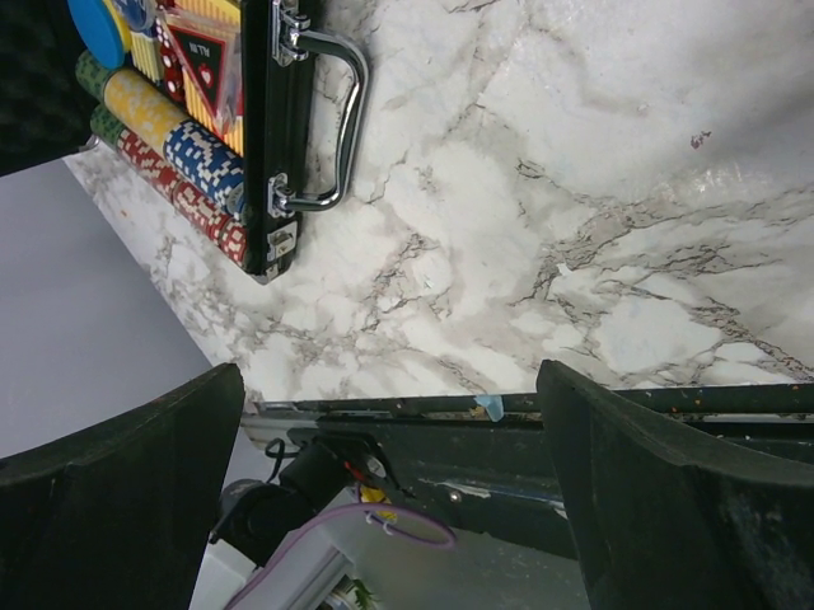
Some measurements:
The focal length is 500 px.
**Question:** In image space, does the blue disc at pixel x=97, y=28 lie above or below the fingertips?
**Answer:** above

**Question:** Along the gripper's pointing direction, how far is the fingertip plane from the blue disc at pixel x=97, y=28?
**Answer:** 267 mm

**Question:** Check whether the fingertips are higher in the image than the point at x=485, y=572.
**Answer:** yes

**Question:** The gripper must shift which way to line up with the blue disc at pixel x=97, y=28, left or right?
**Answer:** left

